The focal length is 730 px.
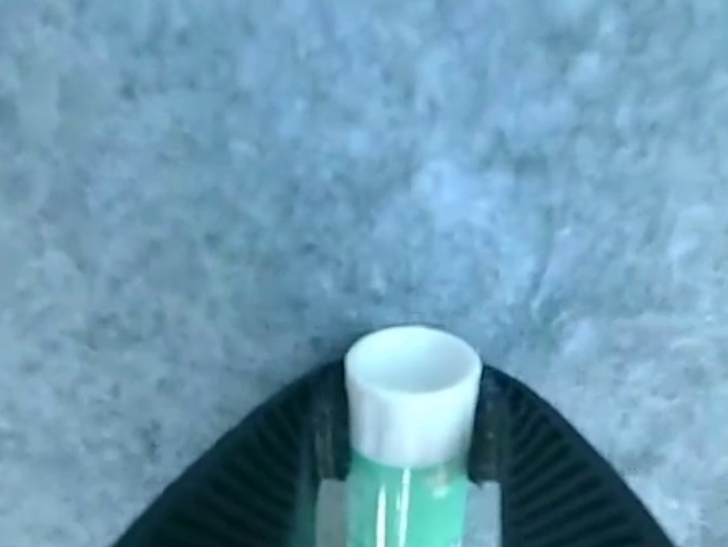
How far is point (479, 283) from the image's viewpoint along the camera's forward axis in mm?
112

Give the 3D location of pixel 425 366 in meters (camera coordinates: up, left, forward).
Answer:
(-0.014, -0.009, 0.108)

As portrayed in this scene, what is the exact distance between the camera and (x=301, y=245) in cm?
11.4

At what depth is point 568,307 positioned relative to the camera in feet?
0.366

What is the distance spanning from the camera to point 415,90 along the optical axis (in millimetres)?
99

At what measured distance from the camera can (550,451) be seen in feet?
0.331

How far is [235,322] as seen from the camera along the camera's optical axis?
122 millimetres

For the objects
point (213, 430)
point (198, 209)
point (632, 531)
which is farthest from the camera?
point (213, 430)

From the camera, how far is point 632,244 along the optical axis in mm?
105

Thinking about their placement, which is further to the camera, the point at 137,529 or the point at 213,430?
the point at 213,430

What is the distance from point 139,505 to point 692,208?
11.3 cm

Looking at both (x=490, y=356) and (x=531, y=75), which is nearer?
(x=531, y=75)

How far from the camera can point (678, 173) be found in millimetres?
99

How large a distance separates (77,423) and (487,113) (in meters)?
0.091

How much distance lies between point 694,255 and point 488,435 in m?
0.041

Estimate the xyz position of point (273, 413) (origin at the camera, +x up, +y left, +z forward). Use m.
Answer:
(-0.021, 0.013, 0.111)

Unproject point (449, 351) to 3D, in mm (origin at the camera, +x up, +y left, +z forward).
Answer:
(-12, -13, 111)

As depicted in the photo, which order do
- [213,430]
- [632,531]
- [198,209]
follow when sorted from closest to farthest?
[632,531], [198,209], [213,430]

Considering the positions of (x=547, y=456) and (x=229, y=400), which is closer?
(x=547, y=456)

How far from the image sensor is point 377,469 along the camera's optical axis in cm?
11.2

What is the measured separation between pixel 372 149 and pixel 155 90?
0.031 meters

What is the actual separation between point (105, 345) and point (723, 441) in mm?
105

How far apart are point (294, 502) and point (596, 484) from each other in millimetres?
39
